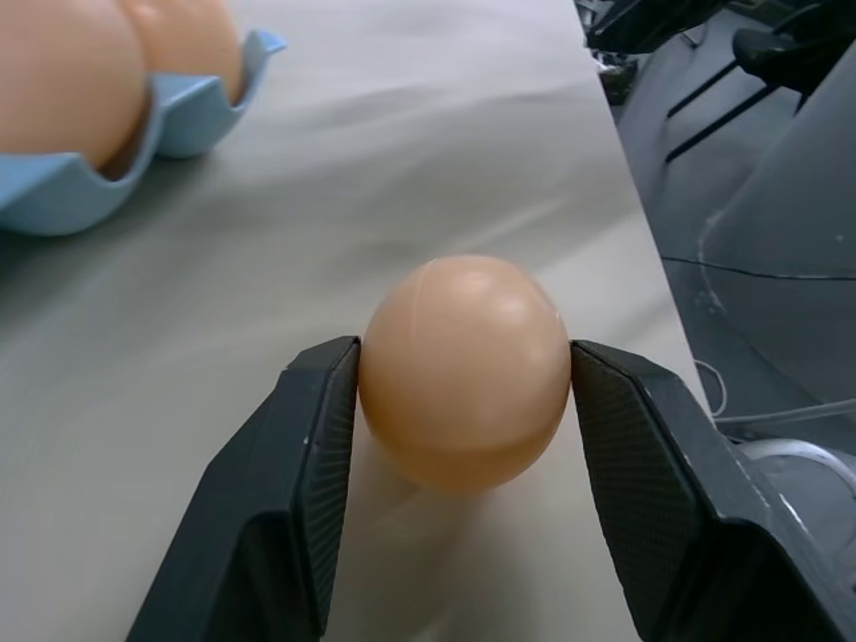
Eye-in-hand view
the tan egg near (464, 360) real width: 3.8 cm
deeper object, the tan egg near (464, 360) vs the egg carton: the egg carton
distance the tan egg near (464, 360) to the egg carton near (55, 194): 9.5 cm
